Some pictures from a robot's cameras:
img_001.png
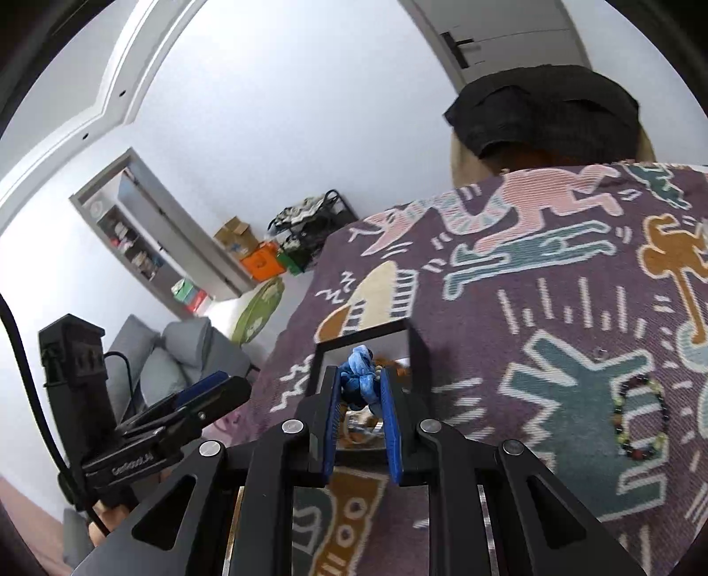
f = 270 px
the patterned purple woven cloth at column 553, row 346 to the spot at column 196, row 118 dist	243.5 cm
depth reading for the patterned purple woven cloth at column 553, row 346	19.4 cm
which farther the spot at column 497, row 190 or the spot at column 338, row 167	The spot at column 338, row 167
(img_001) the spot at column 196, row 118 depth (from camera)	147.1 cm
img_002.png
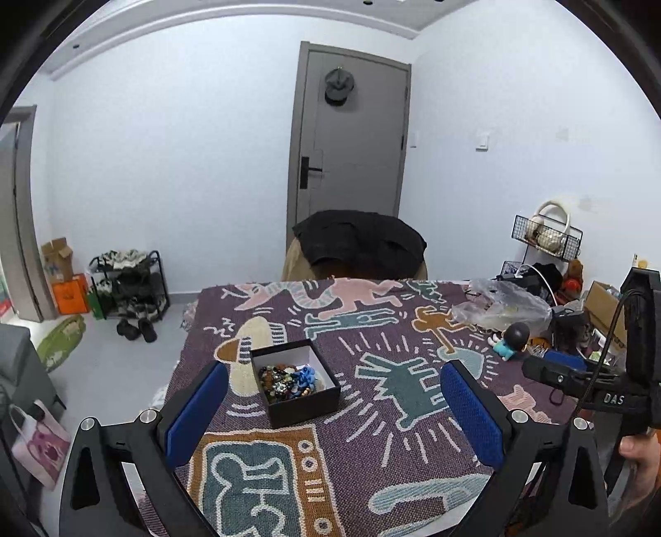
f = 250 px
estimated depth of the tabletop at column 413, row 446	29.3 cm
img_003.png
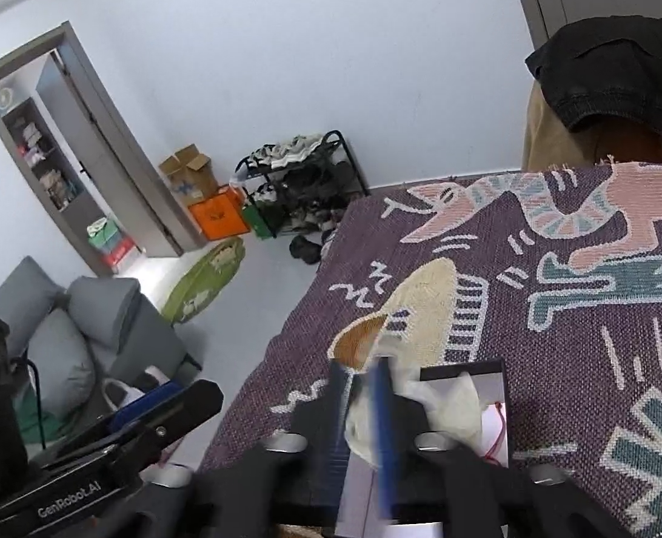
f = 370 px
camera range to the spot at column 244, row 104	192.0 cm
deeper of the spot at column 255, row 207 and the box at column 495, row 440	The spot at column 255, row 207
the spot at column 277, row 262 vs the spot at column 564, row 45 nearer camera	The spot at column 564, row 45
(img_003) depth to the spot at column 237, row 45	167.1 cm
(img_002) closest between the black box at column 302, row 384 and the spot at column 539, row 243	The black box at column 302, row 384
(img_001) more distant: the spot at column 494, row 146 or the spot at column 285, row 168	The spot at column 285, row 168
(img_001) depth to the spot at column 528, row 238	28.7 cm
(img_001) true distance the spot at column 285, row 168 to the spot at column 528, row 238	189.1 cm
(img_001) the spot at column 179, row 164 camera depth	184.4 cm
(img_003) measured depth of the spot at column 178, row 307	220.5 cm
